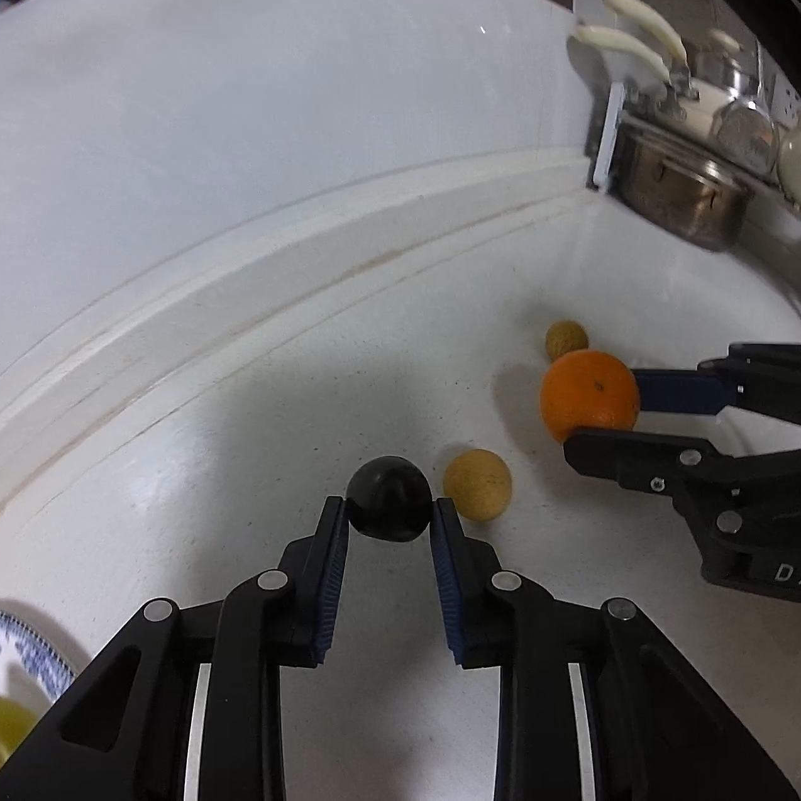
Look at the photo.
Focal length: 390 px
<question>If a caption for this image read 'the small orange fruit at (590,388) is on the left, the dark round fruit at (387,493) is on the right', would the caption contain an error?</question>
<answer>yes</answer>
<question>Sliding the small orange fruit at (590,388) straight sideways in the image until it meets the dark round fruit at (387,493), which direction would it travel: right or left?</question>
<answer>left</answer>
